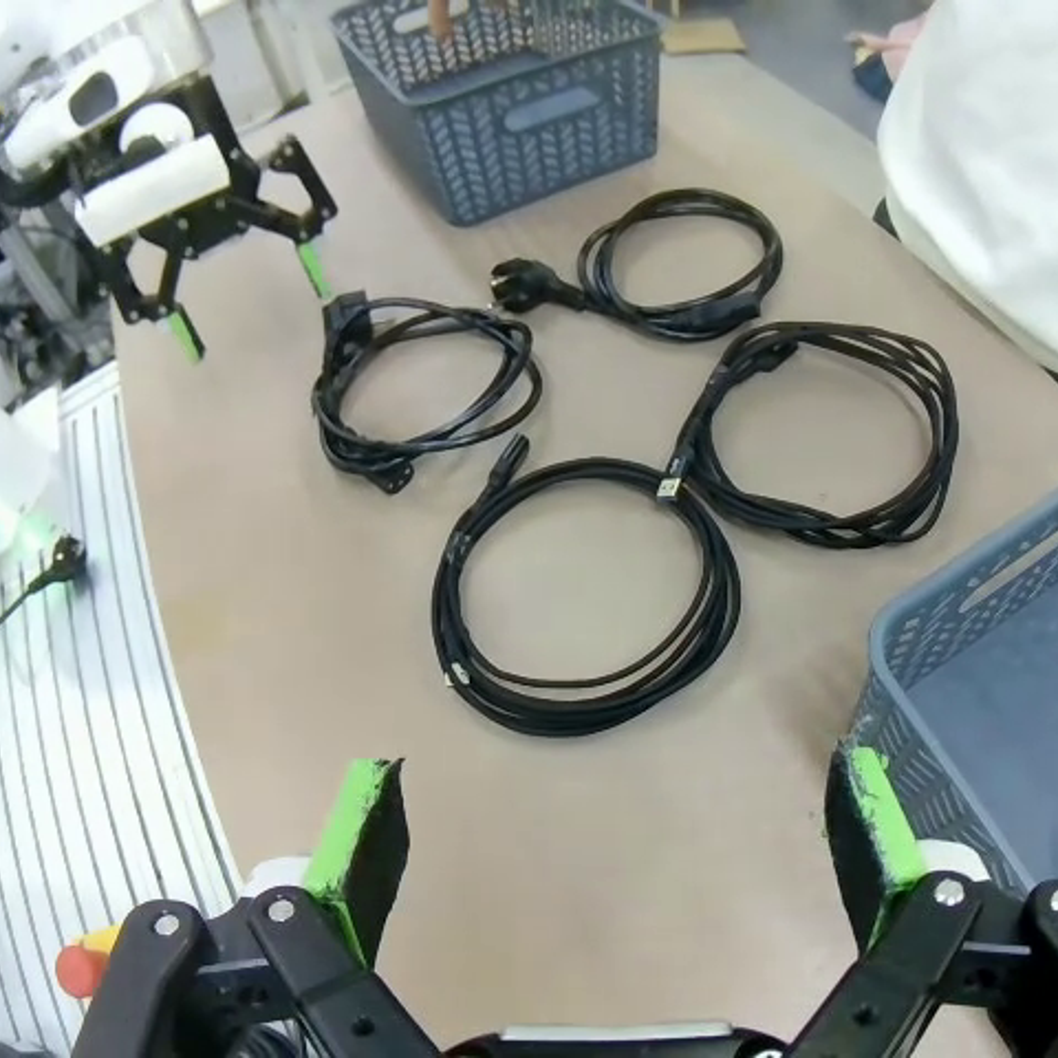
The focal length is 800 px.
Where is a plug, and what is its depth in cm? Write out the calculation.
Position in the image: (521, 285)
Edge pixels: (490, 288), (565, 283)
Apparent span = sqrt((565 - 490)^2 + (288 - 283)^2) = 75 px
True span: about 5.3 cm
Distance = focal length * true span / apparent span = 800 * 5.3 / 75 = 56.5 cm
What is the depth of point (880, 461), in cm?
47.1
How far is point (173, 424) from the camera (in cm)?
53.4
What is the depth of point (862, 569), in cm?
43.5
